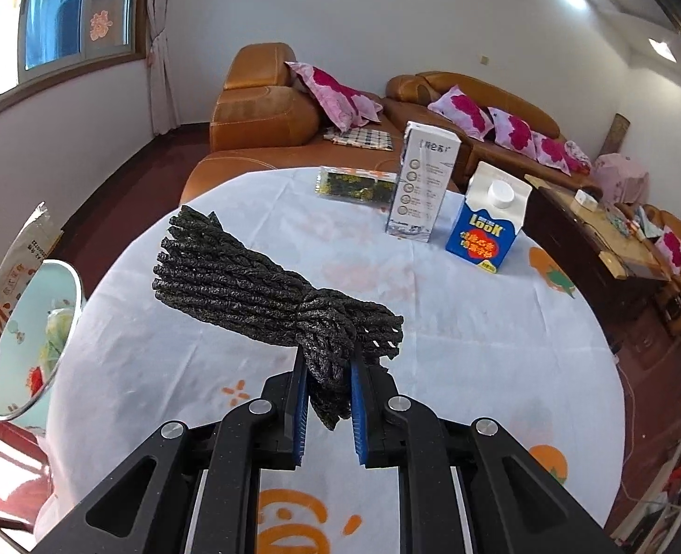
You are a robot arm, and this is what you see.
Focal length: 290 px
Operator: Pixel (464, 365) — depth?
Robot: 21.8 centimetres
Operator: Distance between pixel (490, 85) and pixel (215, 228) please
Robot: 293.9 centimetres
Operator: Tell me the distance from the viewpoint to pixel (228, 325).
Robot: 11.3 centimetres
Operator: Compute the depth of pixel (215, 228) in camera coordinates.
Robot: 11.6 centimetres
Operator: Distance from pixel (322, 57) to pixel (148, 274)?
Robot: 251.2 centimetres
Operator: Pixel (490, 85) is how far from the camera?
Robot: 196.9 centimetres
Operator: Give the 3D distance separating pixel (228, 325) and pixel (536, 87).
Robot: 353.1 centimetres
